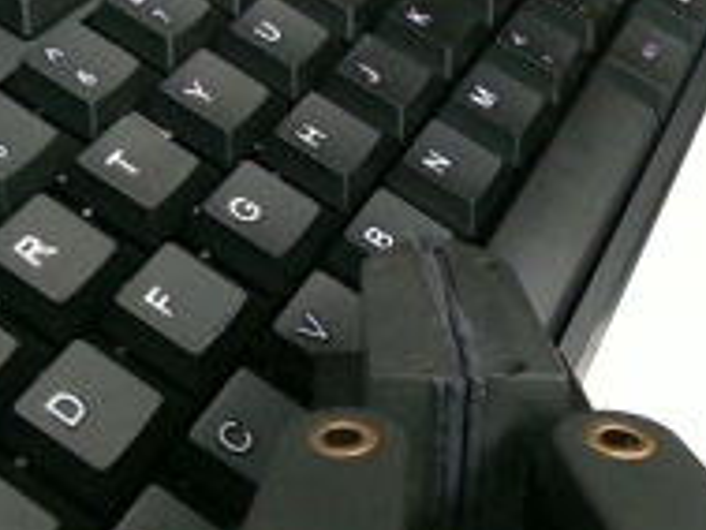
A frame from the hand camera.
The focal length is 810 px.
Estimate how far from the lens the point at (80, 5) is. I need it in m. 0.141 metres
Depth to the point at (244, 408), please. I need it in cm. 10.6 centimetres
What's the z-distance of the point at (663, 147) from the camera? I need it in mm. 155 millimetres
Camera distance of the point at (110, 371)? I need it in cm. 10.5 centimetres
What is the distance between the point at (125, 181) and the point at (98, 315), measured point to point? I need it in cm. 2.0 centimetres
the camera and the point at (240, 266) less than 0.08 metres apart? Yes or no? No
